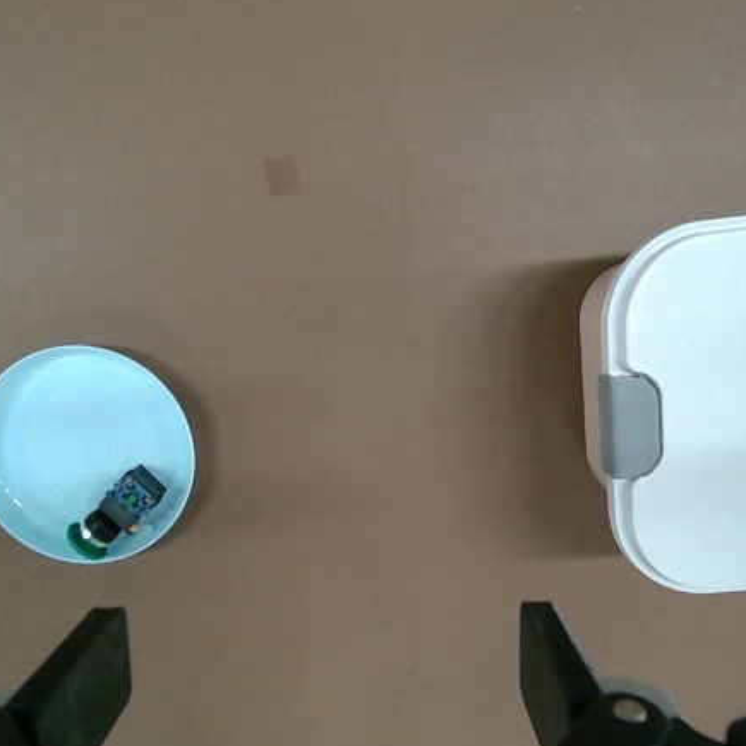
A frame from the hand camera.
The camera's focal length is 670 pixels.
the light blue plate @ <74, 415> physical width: 186 millimeters.
